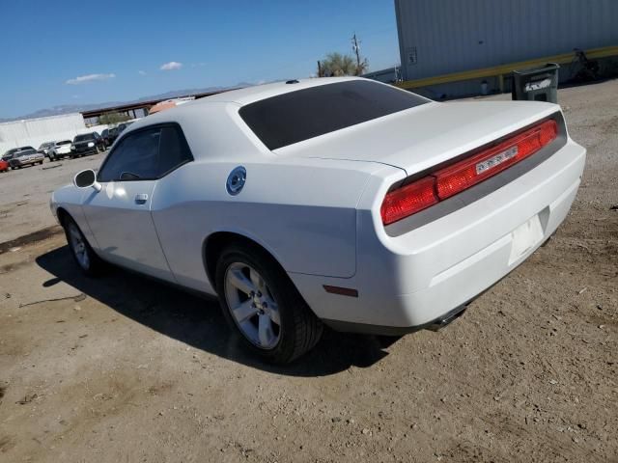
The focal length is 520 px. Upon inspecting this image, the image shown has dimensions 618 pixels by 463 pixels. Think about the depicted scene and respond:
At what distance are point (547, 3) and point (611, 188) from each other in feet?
54.2

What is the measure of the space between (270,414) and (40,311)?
3160 mm

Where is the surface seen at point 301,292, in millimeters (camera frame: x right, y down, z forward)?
(-37, 312, 2664)

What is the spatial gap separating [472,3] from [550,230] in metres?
20.6

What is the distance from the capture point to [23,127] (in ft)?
201

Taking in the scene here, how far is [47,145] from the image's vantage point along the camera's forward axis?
42.2 metres

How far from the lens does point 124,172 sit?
4.14 meters

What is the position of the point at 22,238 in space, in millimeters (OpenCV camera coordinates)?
(-4598, 116, 8422)

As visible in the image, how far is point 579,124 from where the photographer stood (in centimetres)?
904

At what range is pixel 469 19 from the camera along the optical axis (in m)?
21.2

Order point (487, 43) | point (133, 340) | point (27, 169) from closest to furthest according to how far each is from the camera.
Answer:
1. point (133, 340)
2. point (487, 43)
3. point (27, 169)

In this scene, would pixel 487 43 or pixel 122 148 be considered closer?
pixel 122 148

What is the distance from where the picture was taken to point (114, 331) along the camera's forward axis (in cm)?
410

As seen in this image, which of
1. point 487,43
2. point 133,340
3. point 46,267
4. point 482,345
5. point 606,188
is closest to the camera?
point 482,345

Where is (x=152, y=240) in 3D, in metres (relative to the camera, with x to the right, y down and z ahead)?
(-1.11, 0.07, 3.72)

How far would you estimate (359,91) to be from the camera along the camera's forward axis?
149 inches

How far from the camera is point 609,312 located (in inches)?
120

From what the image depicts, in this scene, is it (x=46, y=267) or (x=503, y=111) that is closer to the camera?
(x=503, y=111)

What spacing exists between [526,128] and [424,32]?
72.5 ft

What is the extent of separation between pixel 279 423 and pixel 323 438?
27 centimetres

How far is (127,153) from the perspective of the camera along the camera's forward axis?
4184mm

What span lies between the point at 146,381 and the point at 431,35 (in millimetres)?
22719

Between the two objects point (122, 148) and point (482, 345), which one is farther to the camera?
point (122, 148)
